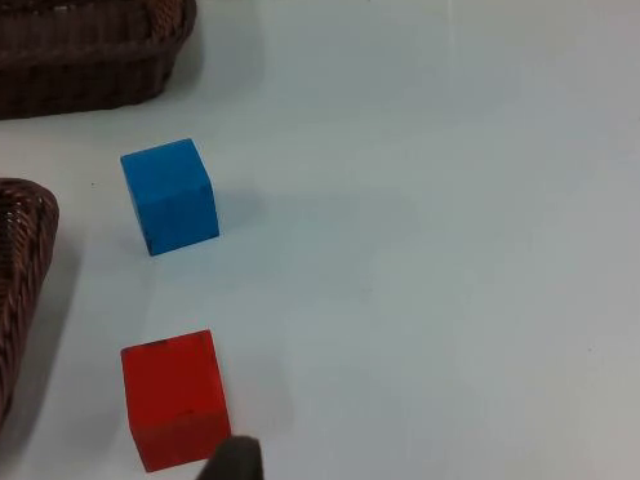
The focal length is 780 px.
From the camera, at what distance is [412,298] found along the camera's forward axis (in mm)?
486

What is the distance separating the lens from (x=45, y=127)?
0.605 metres

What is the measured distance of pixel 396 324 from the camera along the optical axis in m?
0.474

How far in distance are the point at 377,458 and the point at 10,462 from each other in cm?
19.6

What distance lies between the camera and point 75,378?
0.451 metres

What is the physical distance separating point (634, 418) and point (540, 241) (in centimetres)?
13.2

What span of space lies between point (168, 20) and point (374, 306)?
0.293 m

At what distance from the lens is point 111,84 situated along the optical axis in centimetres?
59.0

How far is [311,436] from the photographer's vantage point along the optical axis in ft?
1.389

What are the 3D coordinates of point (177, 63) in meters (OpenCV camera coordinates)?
(-0.118, -0.146, 0.658)

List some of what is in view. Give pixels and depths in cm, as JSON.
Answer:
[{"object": "red cube", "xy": [177, 396], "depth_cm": 38.5}, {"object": "blue cube", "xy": [168, 195], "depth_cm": 48.0}]

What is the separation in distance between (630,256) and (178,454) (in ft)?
1.005

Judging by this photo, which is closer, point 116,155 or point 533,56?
point 116,155

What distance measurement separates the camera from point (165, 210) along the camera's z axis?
48.6 centimetres

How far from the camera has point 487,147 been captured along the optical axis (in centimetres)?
58.1

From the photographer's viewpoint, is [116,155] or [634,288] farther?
[116,155]

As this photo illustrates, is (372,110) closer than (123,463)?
No

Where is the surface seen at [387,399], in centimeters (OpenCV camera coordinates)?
(3.8, 8.9, 43.8)
